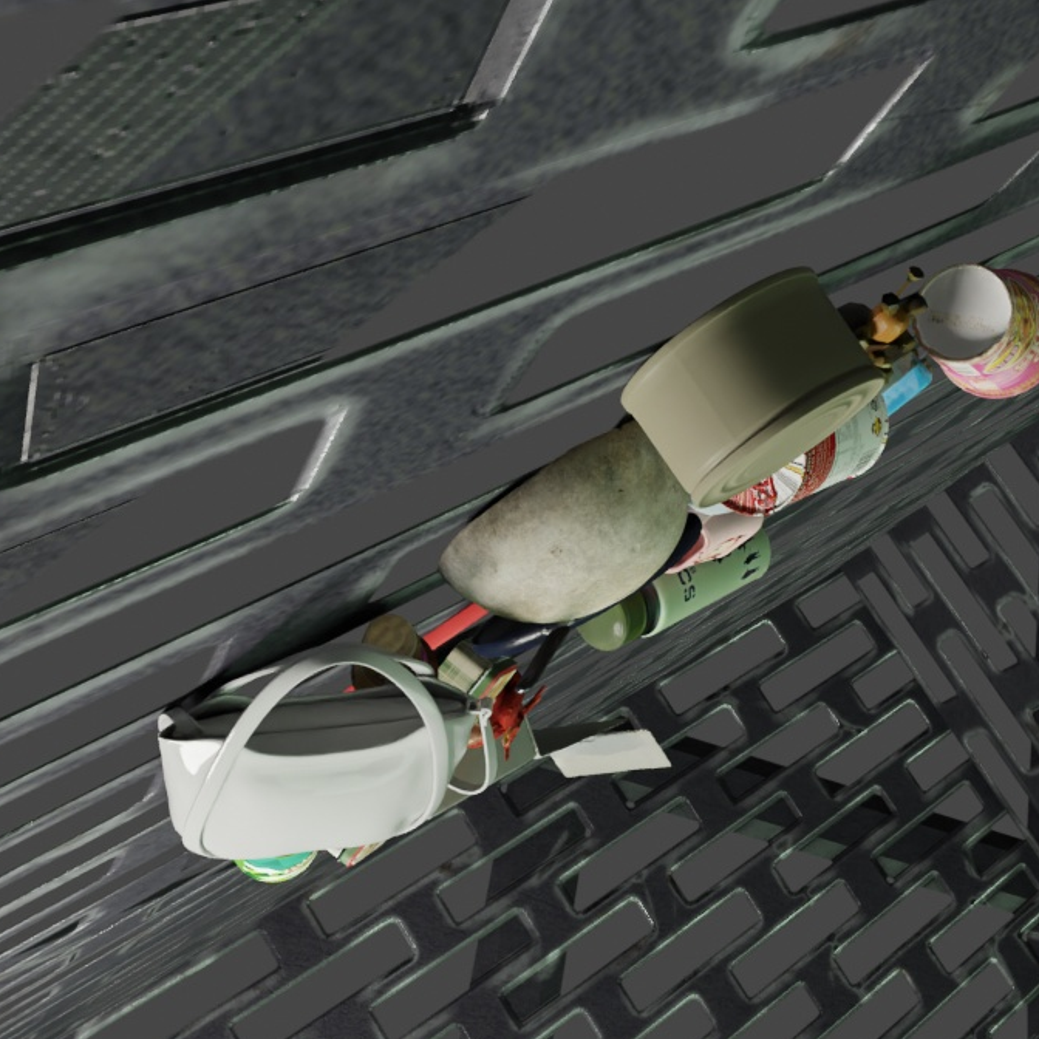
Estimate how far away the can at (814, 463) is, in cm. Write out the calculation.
Endpoints: (735, 513), (890, 408)
Physical size ≈ 12.5 cm
Size in pixels = √((890 − 735)² + (513 − 408)²) = 187 px
Focal length ≈ 1420 px
Depth = focal length × physical size / size in pixels = 1420 × 12.5 / 187 = 94.9 cm
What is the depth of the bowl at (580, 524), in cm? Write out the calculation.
Endpoints: (465, 599), (664, 461)
Physical size ≈ 15.2 cm
Size in pixels = √((664 − 465)² + (599 − 461)²) = 242 px
Depth = focal length × physical size / size in pixels = 1420 × 15.2 / 242 = 89.2 cm
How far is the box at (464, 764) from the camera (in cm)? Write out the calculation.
Endpoints: (374, 620), (374, 852)
Physical size ≈ 19.3 cm
Size in pixels = 852 − 620 = 232 px
Depth = focal length × physical size / size in pixels = 1420 × 19.3 / 232 = 118.1 cm
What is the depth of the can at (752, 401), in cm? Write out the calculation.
Endpoints: (656, 450), (844, 320)
Physical size ≈ 12.6 cm
Size in pixels = √((844 − 656)² + (450 − 320)²) = 229 px
Depth = focal length × physical size / size in pixels = 1420 × 12.6 / 229 = 78.1 cm
